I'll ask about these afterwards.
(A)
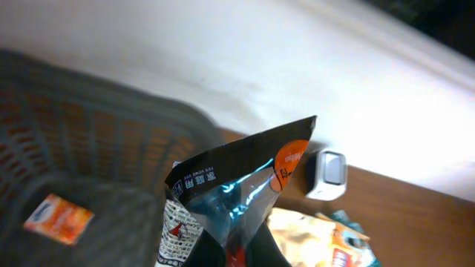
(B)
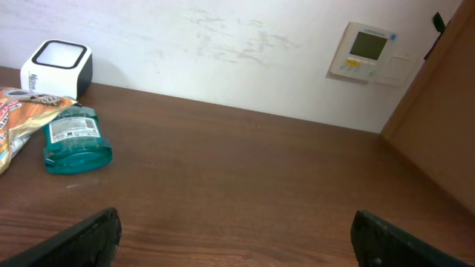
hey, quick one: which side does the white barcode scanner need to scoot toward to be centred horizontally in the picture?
right
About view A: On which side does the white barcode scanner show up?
right
